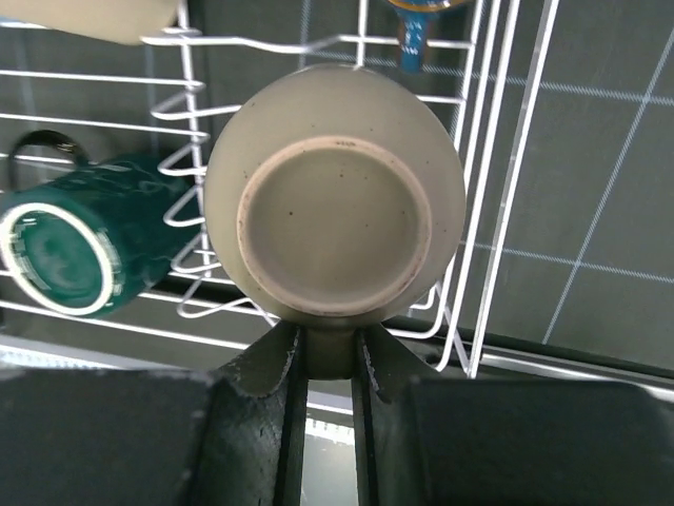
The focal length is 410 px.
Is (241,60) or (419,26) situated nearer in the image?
(419,26)

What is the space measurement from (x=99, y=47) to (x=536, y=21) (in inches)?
11.32

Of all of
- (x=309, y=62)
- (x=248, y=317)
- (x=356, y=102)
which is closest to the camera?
(x=356, y=102)

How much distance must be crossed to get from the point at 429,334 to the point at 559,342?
9.8cm

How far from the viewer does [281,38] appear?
0.862ft

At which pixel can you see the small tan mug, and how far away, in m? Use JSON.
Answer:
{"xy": [336, 195], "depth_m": 0.082}

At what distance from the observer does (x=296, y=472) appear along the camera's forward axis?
0.086m

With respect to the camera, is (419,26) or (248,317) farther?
(248,317)

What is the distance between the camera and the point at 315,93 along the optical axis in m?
0.082

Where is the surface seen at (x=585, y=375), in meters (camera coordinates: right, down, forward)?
(0.185, 0.092, 0.306)

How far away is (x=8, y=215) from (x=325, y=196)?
0.739 ft

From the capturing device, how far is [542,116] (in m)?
0.252

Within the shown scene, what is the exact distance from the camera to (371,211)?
84mm

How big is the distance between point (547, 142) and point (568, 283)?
101 millimetres

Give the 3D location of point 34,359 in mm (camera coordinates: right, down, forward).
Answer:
(-319, 112, 427)

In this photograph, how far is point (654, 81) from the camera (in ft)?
0.770

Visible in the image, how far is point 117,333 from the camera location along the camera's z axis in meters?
0.389

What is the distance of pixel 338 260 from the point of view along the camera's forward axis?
0.288 ft
